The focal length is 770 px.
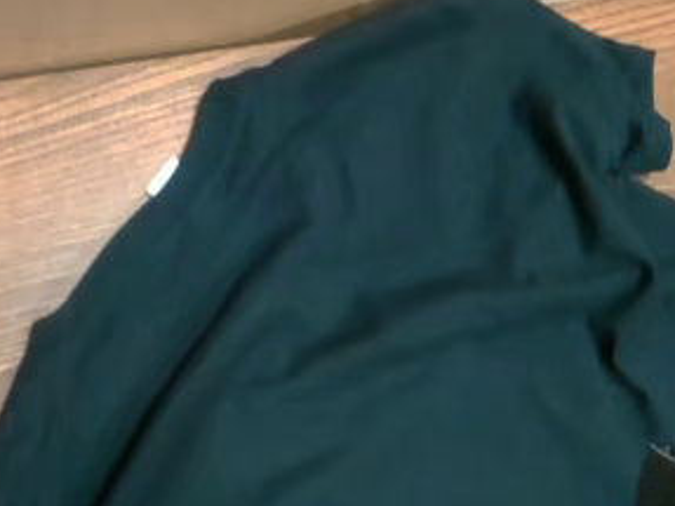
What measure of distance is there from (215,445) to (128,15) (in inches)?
9.44

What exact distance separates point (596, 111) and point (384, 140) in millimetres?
150

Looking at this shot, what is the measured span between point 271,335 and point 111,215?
0.373 feet

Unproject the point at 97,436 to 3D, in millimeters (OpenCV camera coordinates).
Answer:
(-124, 95, 397)

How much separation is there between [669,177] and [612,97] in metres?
0.073

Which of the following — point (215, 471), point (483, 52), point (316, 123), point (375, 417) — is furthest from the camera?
point (483, 52)

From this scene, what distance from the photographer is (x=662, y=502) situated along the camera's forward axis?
3.66 inches

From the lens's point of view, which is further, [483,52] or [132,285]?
[483,52]

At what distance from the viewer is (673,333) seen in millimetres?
512

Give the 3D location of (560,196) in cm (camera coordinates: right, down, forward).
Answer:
(14.6, -3.8, 50.8)

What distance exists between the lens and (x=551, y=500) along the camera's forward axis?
0.457 m

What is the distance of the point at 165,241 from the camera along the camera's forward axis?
432mm

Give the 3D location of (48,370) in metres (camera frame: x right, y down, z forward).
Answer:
(-0.150, 0.061, 0.394)

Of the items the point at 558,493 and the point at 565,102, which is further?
the point at 565,102

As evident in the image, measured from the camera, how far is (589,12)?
572mm

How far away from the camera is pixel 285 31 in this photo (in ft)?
1.609

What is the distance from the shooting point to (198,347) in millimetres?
424

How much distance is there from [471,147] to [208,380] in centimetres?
22.8

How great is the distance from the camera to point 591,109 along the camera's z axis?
0.519 m

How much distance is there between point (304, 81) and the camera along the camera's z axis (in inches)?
18.74

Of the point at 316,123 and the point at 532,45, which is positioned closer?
the point at 316,123

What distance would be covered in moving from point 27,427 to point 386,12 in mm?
327

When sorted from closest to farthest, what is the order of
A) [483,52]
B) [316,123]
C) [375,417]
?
[375,417]
[316,123]
[483,52]
